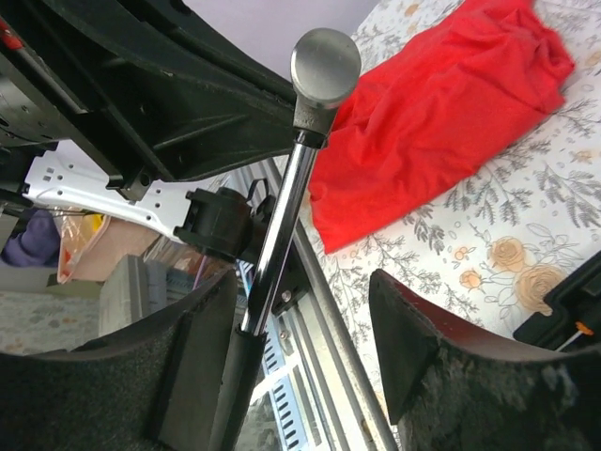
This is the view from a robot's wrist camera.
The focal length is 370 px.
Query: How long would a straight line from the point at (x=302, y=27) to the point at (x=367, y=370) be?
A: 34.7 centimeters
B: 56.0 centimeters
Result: B: 56.0 centimeters
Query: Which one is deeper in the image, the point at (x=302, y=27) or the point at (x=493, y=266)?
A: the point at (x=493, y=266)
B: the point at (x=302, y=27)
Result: B: the point at (x=302, y=27)
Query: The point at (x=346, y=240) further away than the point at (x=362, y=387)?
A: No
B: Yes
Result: B: Yes
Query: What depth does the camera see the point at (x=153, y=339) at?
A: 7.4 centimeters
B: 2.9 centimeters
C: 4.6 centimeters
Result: A: 7.4 centimeters
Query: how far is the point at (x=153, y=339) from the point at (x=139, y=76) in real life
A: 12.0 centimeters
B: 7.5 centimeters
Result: A: 12.0 centimeters
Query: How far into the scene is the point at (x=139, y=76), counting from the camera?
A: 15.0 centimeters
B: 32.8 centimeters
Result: A: 15.0 centimeters
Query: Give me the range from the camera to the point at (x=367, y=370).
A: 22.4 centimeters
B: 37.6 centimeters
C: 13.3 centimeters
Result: B: 37.6 centimeters
